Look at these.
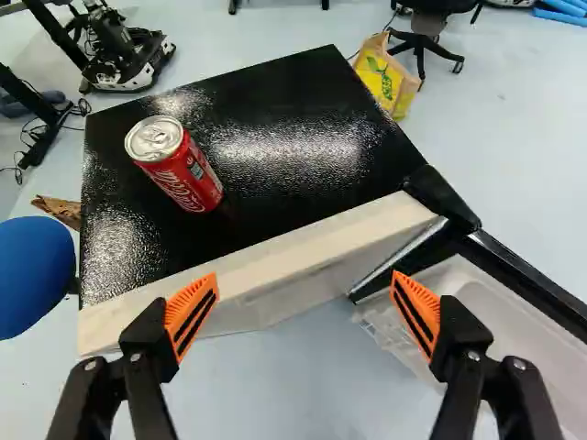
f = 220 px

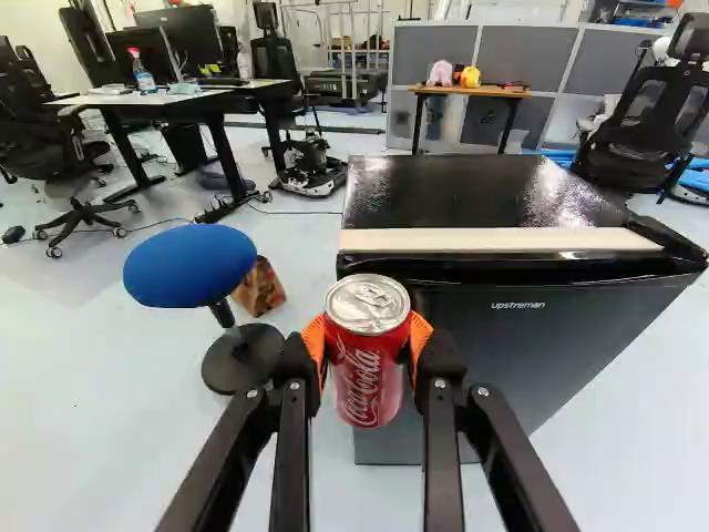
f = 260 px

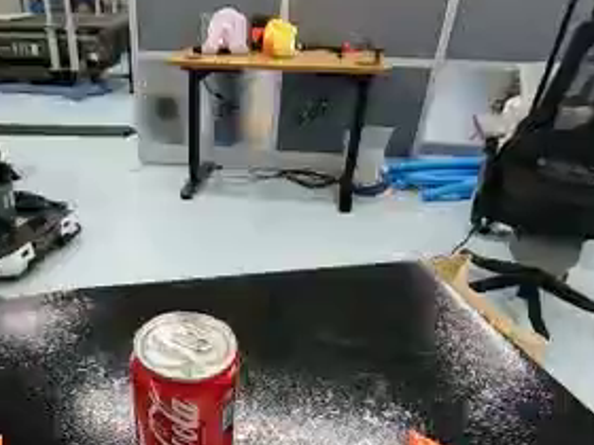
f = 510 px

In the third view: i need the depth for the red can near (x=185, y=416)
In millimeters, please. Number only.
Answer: 235
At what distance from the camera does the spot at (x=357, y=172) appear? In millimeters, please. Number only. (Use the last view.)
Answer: 3124
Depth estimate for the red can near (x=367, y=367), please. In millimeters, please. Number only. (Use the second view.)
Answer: 173
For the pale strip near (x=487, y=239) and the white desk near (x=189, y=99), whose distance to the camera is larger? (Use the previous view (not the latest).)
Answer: white desk
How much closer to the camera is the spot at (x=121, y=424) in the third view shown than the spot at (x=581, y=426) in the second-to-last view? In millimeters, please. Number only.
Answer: 593
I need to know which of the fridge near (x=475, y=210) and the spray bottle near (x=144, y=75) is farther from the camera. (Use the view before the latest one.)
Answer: spray bottle
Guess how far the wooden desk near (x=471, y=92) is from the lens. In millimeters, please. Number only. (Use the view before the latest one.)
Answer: 2213
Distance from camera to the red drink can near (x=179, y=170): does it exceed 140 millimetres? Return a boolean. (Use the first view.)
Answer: True
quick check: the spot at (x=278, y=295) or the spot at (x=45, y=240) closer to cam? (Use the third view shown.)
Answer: spot at (x=278, y=295)
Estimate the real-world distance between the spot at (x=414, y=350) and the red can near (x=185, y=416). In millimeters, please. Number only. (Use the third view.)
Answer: 260
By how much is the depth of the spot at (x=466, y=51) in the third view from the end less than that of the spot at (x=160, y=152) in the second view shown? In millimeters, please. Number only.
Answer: 1753
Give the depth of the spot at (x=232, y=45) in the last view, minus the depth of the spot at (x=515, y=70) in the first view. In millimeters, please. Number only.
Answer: 1145
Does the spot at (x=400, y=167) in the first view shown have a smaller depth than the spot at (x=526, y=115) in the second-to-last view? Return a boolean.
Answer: True
